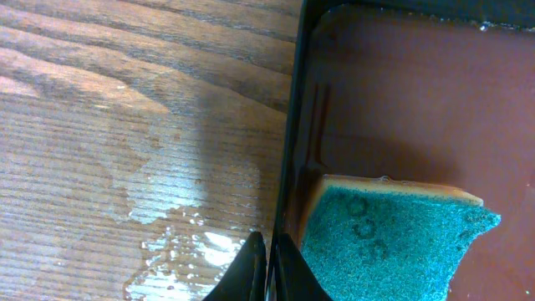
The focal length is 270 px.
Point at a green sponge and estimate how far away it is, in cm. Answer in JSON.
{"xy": [389, 237], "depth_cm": 9.6}
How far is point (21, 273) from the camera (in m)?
0.14
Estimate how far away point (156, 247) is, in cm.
13.5
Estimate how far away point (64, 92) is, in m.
0.13
